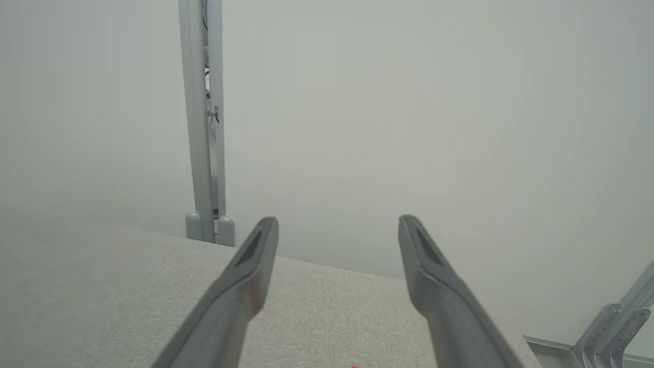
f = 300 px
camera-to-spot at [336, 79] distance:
55 cm
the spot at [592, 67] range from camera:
47 cm
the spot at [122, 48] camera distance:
58 cm
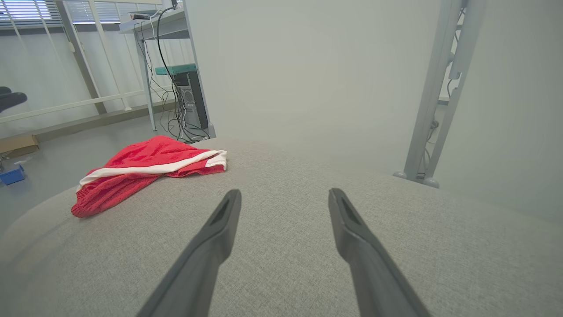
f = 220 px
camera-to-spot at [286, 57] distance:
69 cm
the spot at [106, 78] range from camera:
166 cm
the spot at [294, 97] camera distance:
73 cm
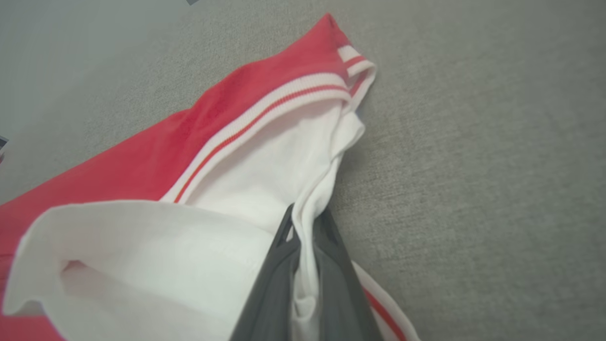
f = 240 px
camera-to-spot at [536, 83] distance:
9 cm
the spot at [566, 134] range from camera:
8 cm
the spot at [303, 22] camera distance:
16 cm
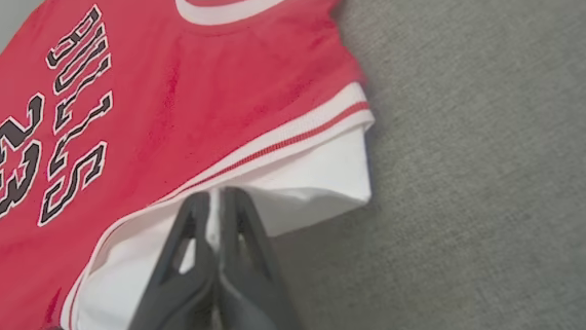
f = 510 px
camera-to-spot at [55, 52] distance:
33 cm
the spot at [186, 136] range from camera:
22 cm
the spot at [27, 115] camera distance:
33 cm
